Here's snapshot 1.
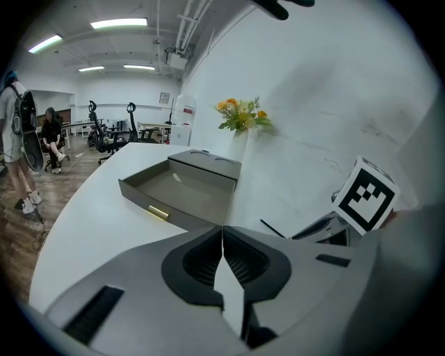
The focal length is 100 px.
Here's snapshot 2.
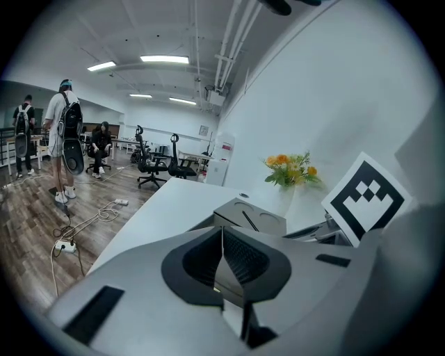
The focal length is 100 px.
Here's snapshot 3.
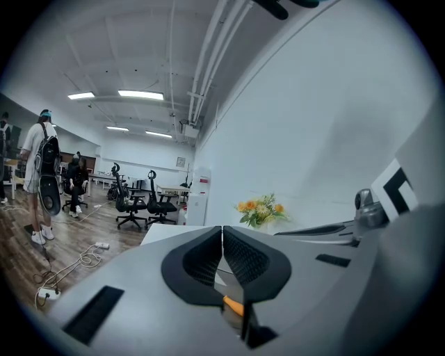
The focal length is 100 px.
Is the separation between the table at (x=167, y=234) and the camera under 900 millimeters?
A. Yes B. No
A
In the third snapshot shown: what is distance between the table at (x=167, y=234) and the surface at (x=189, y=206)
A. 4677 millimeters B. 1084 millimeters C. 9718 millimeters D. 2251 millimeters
B
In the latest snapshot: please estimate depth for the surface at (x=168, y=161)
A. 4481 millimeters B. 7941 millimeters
A
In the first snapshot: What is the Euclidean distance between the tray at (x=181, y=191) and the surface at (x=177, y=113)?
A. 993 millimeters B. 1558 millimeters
B
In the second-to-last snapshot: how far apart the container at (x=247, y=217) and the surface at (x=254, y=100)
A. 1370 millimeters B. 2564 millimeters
A
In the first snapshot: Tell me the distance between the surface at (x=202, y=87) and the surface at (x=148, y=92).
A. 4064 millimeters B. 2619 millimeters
A
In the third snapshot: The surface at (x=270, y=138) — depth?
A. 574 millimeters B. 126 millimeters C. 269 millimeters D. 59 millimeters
A
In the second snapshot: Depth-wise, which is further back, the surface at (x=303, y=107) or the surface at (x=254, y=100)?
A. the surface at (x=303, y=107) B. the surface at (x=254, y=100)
B
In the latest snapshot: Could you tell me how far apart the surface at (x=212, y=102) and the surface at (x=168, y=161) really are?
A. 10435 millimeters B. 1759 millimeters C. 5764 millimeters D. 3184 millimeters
D
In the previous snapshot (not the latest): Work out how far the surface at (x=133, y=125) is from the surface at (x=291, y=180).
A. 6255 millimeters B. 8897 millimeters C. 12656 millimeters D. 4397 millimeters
A
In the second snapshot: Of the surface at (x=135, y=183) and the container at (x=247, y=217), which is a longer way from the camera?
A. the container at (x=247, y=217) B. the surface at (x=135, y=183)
B
